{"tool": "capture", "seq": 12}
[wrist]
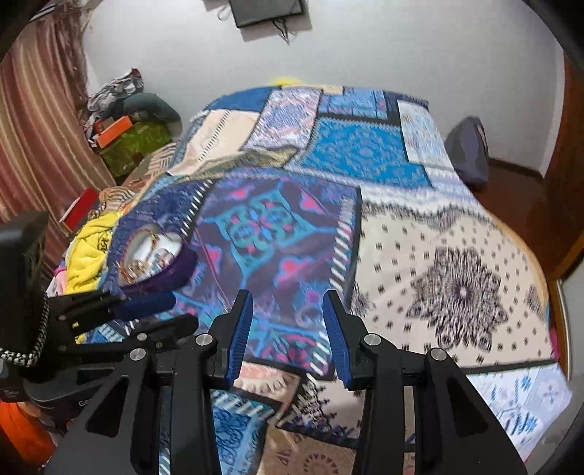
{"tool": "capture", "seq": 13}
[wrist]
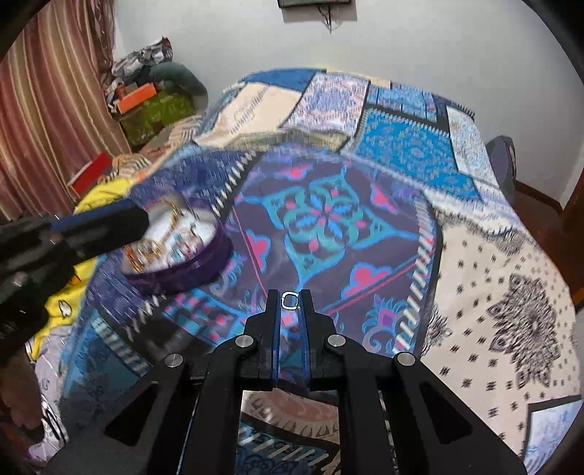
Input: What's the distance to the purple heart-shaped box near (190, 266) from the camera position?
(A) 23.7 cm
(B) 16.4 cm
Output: B
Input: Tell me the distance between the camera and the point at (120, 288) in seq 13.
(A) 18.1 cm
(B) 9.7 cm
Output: A
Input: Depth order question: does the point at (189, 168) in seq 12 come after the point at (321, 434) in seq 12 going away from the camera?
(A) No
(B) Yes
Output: B
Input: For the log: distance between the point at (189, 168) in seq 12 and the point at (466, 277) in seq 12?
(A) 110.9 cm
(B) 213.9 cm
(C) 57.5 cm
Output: C
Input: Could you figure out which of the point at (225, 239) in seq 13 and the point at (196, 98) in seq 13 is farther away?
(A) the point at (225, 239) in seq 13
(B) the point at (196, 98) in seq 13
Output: B
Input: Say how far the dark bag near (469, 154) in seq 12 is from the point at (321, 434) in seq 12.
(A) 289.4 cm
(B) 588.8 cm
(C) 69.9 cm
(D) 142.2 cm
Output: D
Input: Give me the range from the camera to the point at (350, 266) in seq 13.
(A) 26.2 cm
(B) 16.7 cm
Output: B
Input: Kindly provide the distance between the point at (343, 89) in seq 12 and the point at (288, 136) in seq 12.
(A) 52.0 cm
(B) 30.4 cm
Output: B
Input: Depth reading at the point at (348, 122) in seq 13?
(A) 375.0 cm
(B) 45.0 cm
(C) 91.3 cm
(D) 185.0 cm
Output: B
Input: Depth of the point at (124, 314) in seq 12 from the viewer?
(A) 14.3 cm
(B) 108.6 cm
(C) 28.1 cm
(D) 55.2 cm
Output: A
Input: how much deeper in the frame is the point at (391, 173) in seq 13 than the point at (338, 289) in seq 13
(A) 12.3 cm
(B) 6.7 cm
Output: A
